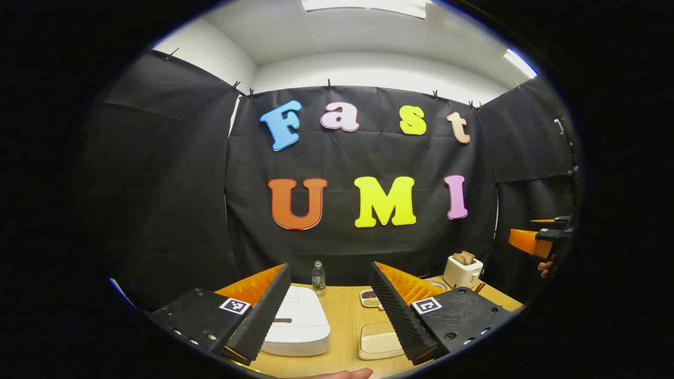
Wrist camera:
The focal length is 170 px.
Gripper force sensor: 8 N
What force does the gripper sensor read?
The gripper force sensor reads 8 N.

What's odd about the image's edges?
The edges are black and the view is curved, as with a fisheye lens.

From where the camera sits, does point (375,108) lie nearer than point (199,152)?
no

Could you check which is nearer to the camera, point (445,249) or point (270,88)? Answer in a sentence.
In the comparison between point (445,249) and point (270,88), the closer to the camera is point (445,249).

Tell me the depth offset from the toaster at (462,269) to point (405,257). Answer in a sentence.
The distance from the camera to point (405,257) exceeds that to the toaster at (462,269) by 31.4 centimeters.

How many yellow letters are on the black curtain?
There are two yellow letters on the curtain.

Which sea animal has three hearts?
An octopus has three hearts.

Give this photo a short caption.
Gripper facing a table below colourful "Fast UMI" letters

